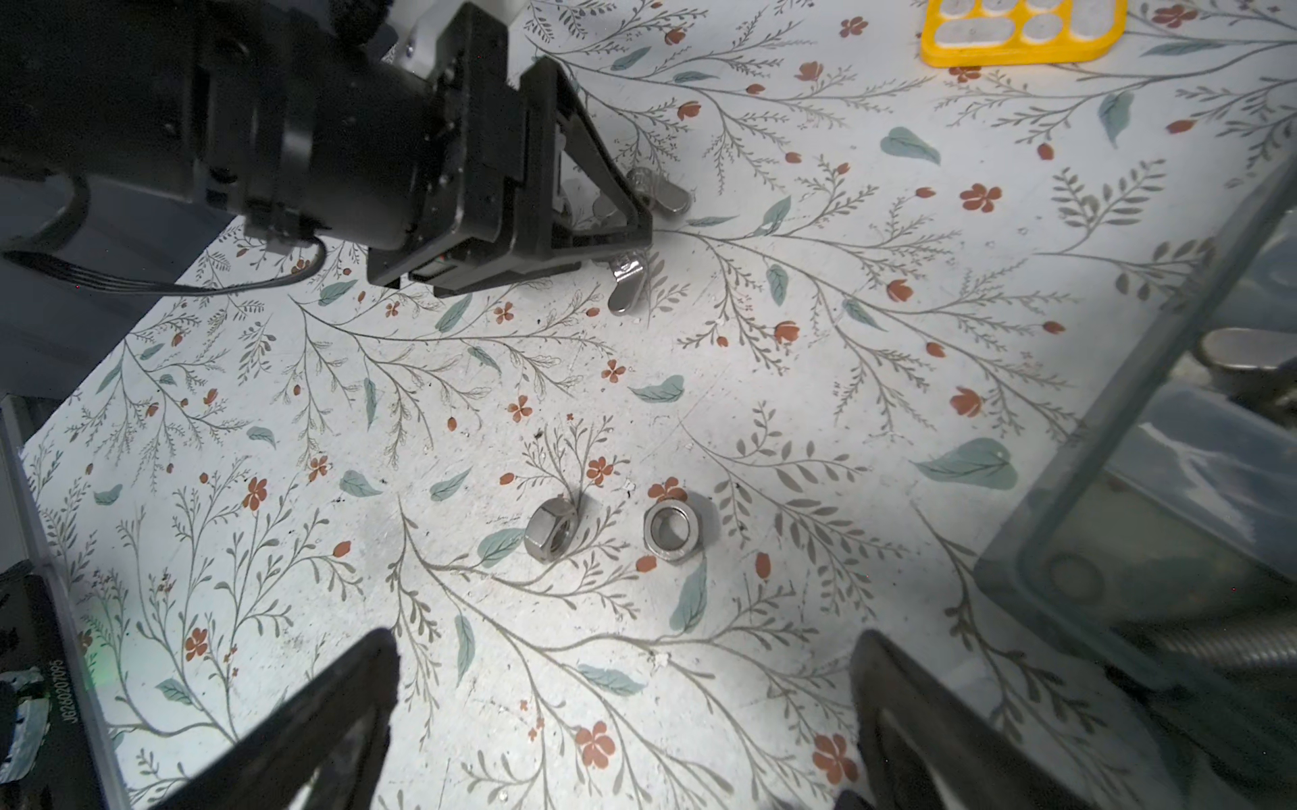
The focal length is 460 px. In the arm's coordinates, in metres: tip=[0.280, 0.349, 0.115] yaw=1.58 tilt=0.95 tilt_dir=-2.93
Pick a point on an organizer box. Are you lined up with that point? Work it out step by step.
Organizer box: at (1157, 491)
Where the gripper would land if it went straight down: (690, 643)
Offset right in the image ≈ 0.163 m
Offset up in the image ≈ 0.042 m
Image right, in the arm's axes = (cos(yaw), sin(yaw)) = (cos(1.58), sin(1.58)) = (-0.009, 1.000)
Image up, in the arm's axes = (-sin(yaw), cos(yaw)) = (-1.000, -0.009)
Move = offset right × image right + offset up × image up = 0.163 × (-0.009, 1.000) + 0.042 × (-1.000, -0.009) = (-0.043, 0.163) m
New position = tip + move = (0.280, 0.349) + (-0.043, 0.163) = (0.237, 0.512) m
Distance to move = √((-0.043)² + 0.163²) = 0.169 m
Lined up (within 0.02 m)? 0.169 ≥ 0.02, so no
